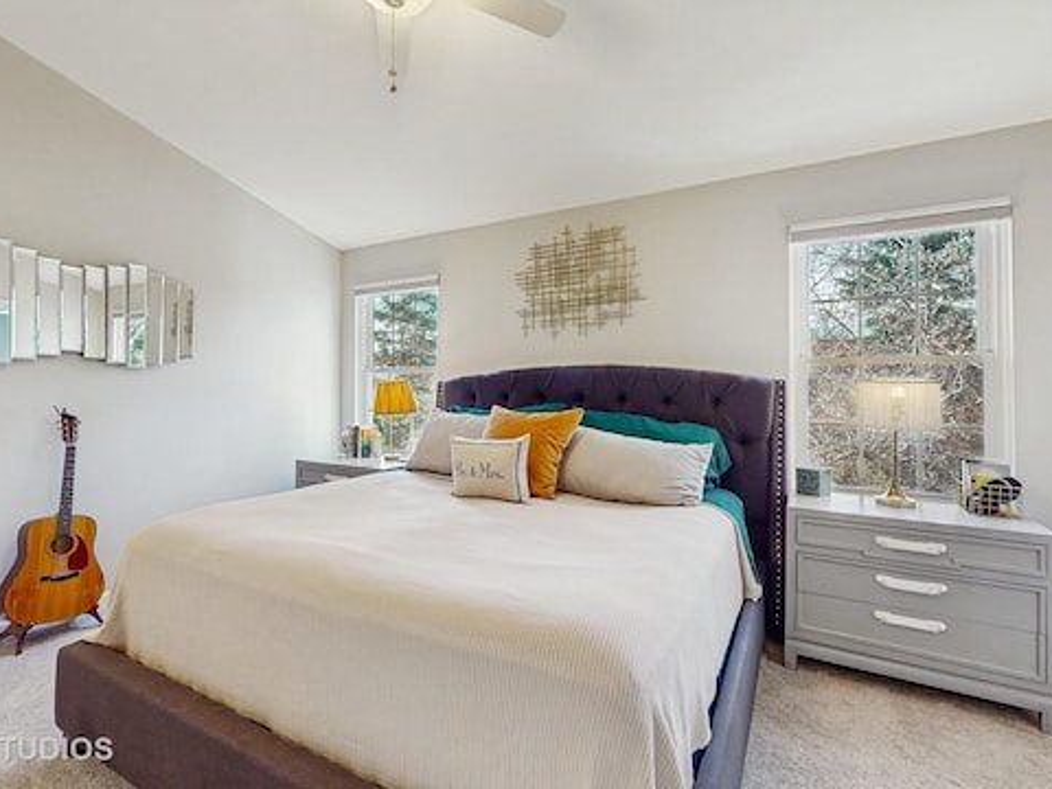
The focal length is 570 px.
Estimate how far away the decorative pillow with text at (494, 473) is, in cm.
231.6
